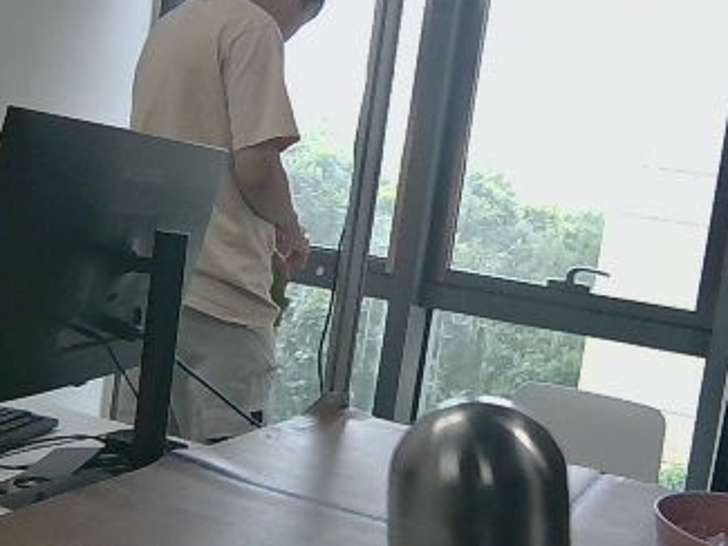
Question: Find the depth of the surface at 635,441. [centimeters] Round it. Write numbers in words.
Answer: two hundred twenty centimetres

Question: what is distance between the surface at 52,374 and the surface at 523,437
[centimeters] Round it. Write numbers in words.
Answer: one hundred eighteen centimetres

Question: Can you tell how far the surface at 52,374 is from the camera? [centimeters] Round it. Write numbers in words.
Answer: one hundred twenty-three centimetres

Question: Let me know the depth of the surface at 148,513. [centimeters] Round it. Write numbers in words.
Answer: ninety-six centimetres

